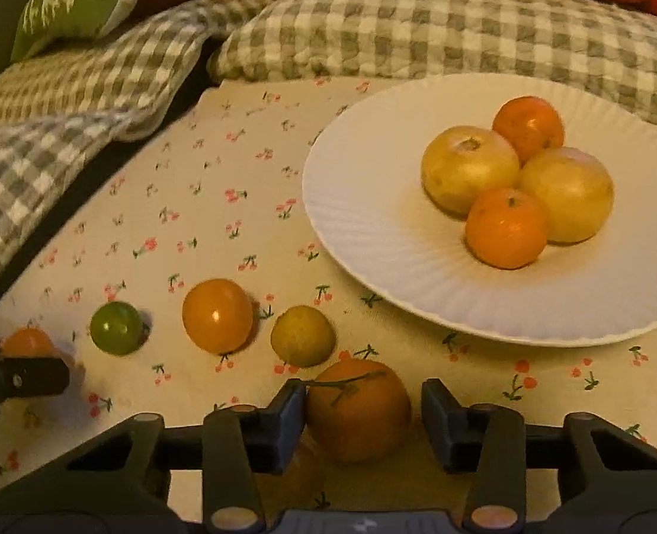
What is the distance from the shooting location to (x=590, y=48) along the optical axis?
0.930 ft

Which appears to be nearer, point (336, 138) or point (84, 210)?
point (336, 138)

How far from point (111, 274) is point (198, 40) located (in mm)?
240

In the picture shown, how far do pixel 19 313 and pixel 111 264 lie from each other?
7.9 cm

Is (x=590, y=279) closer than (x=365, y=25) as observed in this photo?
Yes

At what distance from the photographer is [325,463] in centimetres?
15.6

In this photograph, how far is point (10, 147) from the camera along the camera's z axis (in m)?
0.29

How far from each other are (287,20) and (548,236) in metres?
0.31

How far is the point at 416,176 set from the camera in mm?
237

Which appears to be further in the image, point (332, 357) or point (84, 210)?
point (84, 210)

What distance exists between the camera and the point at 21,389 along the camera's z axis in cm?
13.9

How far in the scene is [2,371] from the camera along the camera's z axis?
12.9 centimetres

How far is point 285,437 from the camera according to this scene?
0.10 metres

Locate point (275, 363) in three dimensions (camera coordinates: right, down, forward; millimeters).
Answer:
(-24, 42, 191)

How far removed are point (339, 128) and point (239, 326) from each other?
12.3 centimetres

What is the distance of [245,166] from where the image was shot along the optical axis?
301 millimetres

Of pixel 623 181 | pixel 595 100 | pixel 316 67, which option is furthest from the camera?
pixel 316 67

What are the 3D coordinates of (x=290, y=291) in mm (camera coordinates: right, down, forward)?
(-19, 12, 218)

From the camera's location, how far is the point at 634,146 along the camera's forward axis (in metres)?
0.21

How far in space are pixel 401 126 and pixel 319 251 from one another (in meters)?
0.09

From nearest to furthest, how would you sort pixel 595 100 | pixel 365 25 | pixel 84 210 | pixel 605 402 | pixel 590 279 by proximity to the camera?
1. pixel 605 402
2. pixel 590 279
3. pixel 595 100
4. pixel 84 210
5. pixel 365 25

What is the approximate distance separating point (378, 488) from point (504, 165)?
0.15m

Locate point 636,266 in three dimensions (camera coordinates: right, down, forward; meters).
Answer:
(0.136, -0.002, 0.161)
